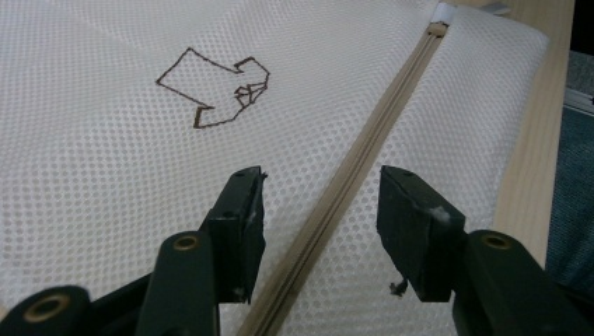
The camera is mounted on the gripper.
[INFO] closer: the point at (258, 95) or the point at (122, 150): point at (122, 150)
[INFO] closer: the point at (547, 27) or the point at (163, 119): point at (163, 119)
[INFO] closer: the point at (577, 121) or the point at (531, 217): point at (531, 217)
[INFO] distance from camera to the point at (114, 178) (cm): 15.5
